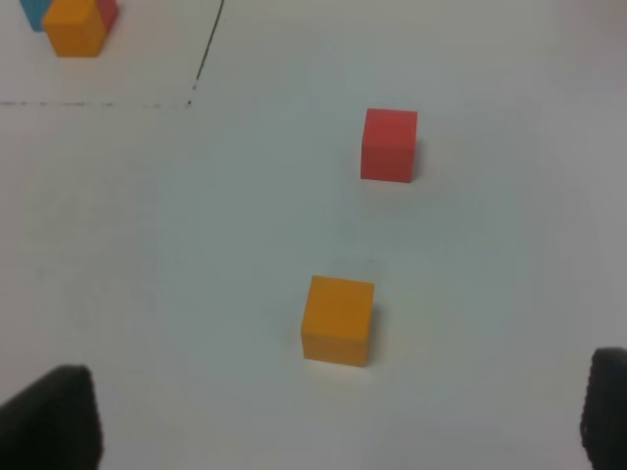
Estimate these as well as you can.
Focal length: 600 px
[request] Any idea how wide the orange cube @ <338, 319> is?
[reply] Approximately 0.040 metres.
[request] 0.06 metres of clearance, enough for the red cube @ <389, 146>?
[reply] Yes.
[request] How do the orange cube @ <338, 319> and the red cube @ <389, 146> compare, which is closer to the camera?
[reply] Pretty sure it's the orange cube.
